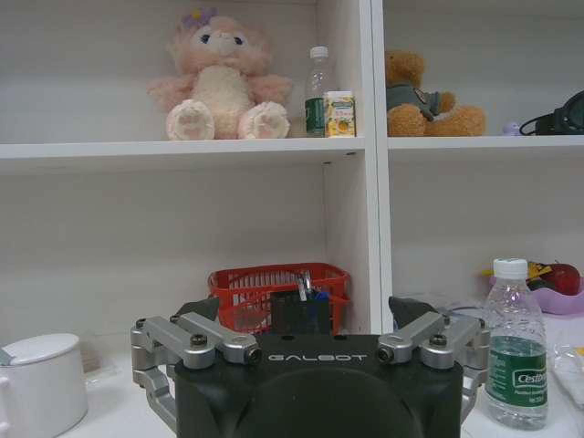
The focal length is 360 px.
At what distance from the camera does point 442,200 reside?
2.761ft

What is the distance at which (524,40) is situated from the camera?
0.86 meters

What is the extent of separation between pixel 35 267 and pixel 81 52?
0.43 m

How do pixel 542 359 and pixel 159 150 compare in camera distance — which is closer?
pixel 542 359

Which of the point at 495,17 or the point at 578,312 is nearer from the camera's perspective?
the point at 578,312

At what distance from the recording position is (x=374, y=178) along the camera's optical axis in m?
0.56

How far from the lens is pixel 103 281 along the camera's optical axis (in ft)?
2.35

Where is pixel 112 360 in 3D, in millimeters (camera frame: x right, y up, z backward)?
(-294, -235, -598)

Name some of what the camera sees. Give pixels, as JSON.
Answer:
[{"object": "clear bottle", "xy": [515, 348]}]

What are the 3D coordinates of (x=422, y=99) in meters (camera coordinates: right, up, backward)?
(0.262, 0.239, -0.692)

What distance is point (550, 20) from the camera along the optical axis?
86.6 centimetres

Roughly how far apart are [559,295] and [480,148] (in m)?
0.34

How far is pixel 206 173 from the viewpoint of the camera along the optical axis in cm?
74.1

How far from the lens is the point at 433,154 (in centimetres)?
66.5

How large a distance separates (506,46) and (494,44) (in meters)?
0.04

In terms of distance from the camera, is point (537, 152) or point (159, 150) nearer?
point (159, 150)

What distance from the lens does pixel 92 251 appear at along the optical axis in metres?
0.71

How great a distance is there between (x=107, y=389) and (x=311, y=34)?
2.479ft
